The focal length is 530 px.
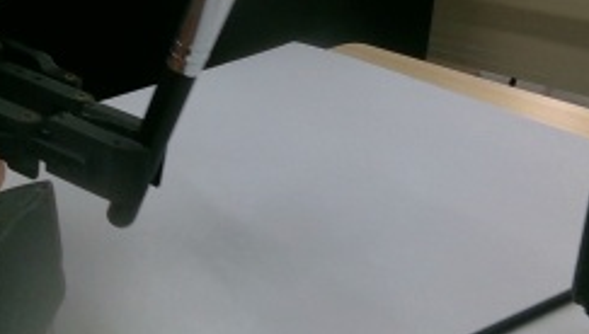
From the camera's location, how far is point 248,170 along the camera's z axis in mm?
403

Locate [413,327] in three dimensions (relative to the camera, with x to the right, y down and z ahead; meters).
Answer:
(0.058, 0.080, 0.264)

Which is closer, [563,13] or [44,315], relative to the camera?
[44,315]

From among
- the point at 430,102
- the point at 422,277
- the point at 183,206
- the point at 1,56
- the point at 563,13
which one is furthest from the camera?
the point at 563,13

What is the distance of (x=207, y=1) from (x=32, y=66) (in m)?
0.11

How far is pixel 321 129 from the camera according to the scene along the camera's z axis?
45.6 centimetres

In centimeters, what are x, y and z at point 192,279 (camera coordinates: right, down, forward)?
(-5.9, 6.5, 30.2)

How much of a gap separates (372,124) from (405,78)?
4.24 inches

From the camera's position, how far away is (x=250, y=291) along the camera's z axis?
0.958 feet

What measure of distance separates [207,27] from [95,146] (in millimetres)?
59

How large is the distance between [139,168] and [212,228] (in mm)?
163

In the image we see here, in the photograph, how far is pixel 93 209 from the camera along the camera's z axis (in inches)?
14.54

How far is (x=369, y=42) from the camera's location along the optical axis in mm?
1282

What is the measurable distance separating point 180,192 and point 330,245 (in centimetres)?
12.6

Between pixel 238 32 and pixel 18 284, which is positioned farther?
pixel 238 32

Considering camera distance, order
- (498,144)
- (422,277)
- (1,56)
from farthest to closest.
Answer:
(498,144), (422,277), (1,56)

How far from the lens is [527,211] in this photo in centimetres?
33.9

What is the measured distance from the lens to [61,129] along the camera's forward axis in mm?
185

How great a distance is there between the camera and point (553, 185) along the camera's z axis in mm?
362

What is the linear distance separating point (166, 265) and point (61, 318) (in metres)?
0.06

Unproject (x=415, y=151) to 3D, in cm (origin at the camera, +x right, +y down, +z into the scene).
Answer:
(9.3, -1.2, 41.3)

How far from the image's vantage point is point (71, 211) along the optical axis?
1.209 feet

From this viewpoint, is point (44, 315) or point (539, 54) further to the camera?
point (539, 54)
